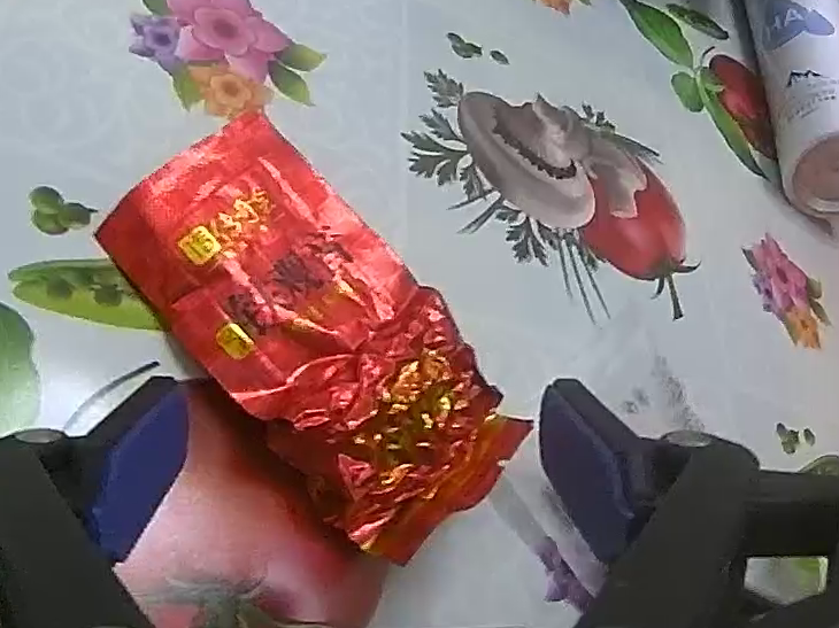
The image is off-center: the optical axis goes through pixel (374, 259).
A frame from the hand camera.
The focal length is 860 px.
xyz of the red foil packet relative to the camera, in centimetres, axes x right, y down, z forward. (-1.8, 2.1, 18.7)
